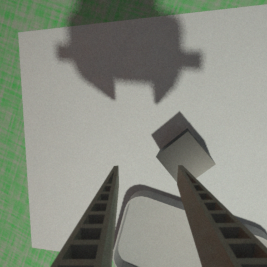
The tray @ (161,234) relative to the end effector axis, up/down, as seen from the wrist camera? Roughly is fine.
down: 144 millimeters
What direction, left or right, puts the gripper in line with the tray?
right
Is the block rightward of where the gripper currently is?
yes
Depth reading at the tray? Roughly is fine.
290 millimeters
